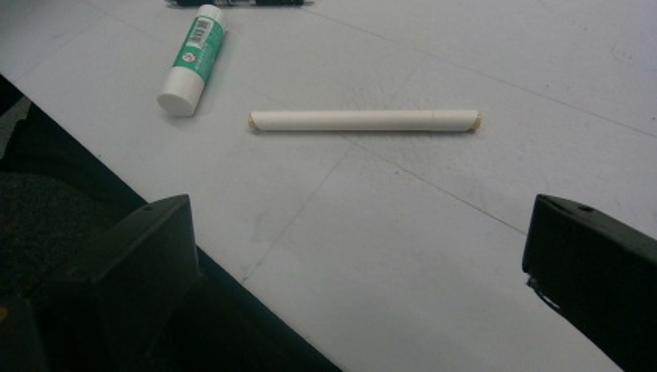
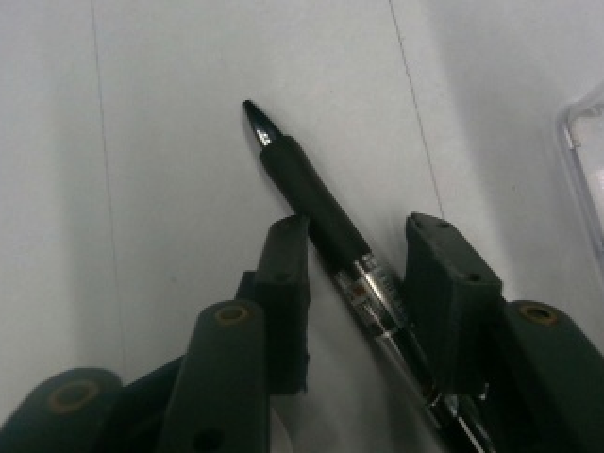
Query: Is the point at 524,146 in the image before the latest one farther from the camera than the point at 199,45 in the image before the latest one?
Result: no
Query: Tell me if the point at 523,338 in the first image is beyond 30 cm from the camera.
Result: no
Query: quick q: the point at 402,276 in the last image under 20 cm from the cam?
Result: yes
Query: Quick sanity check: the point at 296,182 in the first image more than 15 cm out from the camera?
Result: yes
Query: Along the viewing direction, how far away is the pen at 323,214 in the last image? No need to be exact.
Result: 9 cm.
